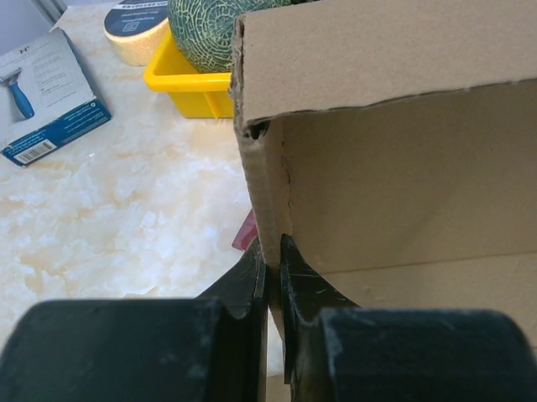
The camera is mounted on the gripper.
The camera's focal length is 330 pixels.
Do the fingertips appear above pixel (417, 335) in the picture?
Yes.
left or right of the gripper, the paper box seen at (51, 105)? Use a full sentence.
With the gripper as reference, the paper box seen at (51, 105) sits to the left.
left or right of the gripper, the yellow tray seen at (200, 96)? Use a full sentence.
With the gripper as reference, the yellow tray seen at (200, 96) sits to the left.
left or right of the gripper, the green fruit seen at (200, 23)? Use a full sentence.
With the gripper as reference, the green fruit seen at (200, 23) sits to the left.
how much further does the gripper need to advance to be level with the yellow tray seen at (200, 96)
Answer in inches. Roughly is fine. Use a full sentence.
The fingertips would draw even with the yellow tray seen at (200, 96) after a forward move of 8 inches.
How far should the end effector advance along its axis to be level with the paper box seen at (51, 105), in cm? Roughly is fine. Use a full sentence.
The approach depth from the fingertips to the paper box seen at (51, 105) is about 23 centimetres.
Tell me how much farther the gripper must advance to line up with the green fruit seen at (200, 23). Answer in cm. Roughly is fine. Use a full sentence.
The along-axis distance from the fingertips to the green fruit seen at (200, 23) works out to 22 centimetres.
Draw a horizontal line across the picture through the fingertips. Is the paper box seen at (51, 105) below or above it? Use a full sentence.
In the picture, the paper box seen at (51, 105) is above the fingertips.
